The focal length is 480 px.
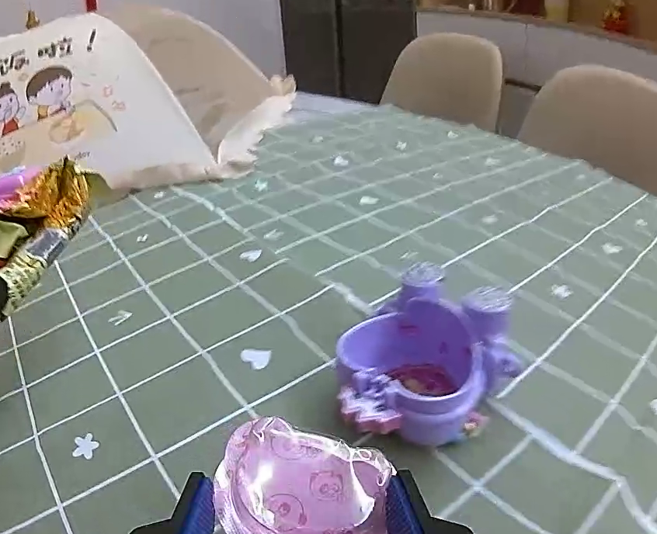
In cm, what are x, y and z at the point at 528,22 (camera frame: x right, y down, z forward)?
(54.5, -70.1, 112.3)

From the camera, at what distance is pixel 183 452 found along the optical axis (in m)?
0.19

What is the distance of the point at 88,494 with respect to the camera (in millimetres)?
171

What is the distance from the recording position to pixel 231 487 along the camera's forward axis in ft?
0.36

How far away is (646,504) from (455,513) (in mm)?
91

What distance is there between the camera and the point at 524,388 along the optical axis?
22.1 cm

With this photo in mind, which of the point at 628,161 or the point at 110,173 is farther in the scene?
the point at 628,161

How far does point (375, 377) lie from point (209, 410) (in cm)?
8.4

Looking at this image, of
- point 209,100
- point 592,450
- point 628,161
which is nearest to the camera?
point 592,450

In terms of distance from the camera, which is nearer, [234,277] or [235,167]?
[234,277]

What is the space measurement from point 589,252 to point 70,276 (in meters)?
0.41

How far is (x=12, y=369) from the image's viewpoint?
0.802 feet

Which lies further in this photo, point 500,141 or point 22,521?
point 500,141

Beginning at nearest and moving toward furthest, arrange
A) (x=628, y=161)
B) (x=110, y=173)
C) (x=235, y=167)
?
(x=110, y=173) < (x=235, y=167) < (x=628, y=161)

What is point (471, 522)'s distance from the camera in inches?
6.23

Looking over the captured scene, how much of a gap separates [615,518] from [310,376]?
6.24 inches

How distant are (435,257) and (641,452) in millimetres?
191

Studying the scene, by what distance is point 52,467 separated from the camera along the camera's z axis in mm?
183

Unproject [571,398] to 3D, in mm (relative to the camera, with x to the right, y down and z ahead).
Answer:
(124, 60, 213)

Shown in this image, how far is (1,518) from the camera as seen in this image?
0.15m

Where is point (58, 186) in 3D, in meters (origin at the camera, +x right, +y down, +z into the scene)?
(-0.136, -0.048, 0.219)

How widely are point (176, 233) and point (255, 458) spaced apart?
0.30 metres

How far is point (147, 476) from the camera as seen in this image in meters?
0.18
